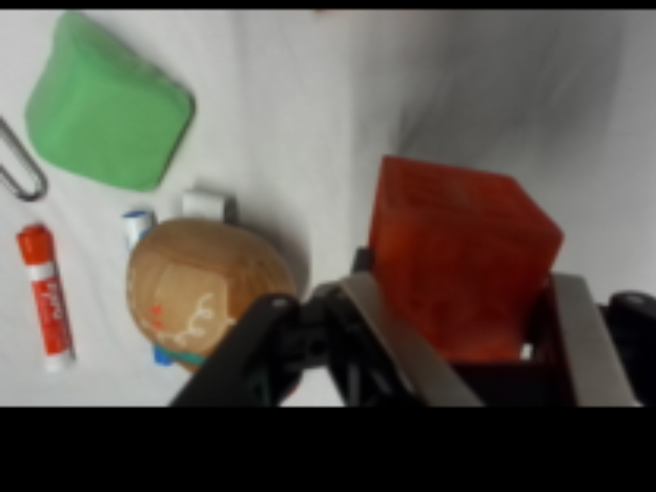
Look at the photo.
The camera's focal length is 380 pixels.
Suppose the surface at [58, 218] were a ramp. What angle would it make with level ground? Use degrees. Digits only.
0
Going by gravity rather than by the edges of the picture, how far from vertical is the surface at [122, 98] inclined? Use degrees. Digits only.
50
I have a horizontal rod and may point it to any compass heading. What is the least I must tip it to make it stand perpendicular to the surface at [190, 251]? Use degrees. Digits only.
27
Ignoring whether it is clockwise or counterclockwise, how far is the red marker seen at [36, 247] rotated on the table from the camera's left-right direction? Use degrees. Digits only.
90
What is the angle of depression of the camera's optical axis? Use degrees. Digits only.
67
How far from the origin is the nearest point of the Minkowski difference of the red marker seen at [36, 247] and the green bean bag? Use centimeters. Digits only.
8.0
